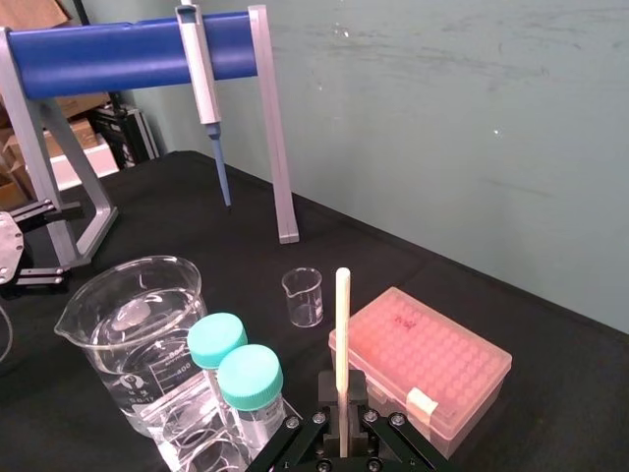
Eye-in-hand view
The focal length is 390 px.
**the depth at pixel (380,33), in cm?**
It's about 70.1 cm away.

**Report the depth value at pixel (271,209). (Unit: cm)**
Depth: 60.6 cm.

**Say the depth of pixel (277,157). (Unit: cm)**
Roughly 48.1 cm from the viewpoint.

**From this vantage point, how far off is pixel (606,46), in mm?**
Around 487 mm.

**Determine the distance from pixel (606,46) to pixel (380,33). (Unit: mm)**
Around 356 mm.

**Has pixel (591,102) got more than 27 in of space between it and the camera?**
no

